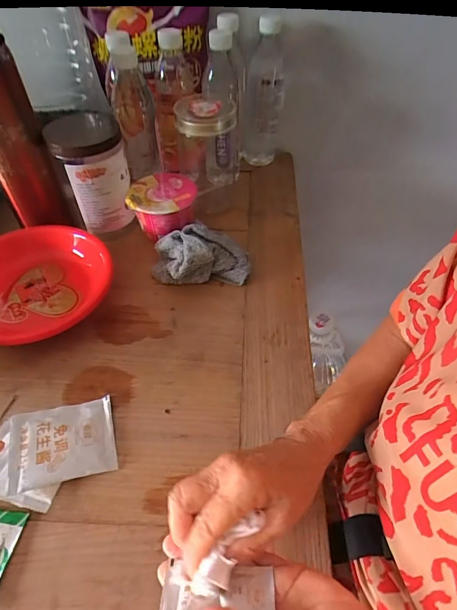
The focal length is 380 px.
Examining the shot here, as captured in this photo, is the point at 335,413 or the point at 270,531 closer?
the point at 270,531

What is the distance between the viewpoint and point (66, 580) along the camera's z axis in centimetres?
31.6

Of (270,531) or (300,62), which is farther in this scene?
(300,62)

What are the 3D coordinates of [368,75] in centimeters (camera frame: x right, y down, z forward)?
(31.5, -51.5, 86.2)

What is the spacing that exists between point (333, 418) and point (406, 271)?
0.921 meters

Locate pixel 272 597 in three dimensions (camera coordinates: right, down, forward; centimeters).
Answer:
(3.0, 20.1, 26.3)

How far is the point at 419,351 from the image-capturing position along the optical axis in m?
0.316

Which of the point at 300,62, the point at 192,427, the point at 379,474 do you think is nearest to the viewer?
the point at 379,474

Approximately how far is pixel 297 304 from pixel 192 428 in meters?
0.213

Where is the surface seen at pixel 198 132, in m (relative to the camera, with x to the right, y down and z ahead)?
(-0.041, -0.236, 0.526)

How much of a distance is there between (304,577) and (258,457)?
86mm

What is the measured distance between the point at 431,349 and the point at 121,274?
1.286ft

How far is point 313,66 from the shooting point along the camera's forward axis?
2.211 feet

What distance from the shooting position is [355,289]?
1094 mm

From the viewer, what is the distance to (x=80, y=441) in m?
0.375

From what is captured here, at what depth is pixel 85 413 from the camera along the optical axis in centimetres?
39.9

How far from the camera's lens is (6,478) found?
0.348m

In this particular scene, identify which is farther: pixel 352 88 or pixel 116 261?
pixel 352 88

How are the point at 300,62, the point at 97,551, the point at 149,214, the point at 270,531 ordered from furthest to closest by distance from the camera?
the point at 300,62, the point at 149,214, the point at 97,551, the point at 270,531

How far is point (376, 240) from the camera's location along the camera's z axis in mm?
1023

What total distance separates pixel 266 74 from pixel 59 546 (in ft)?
2.296

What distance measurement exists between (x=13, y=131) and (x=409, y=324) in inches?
19.58

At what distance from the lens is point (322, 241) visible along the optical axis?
37.90 inches
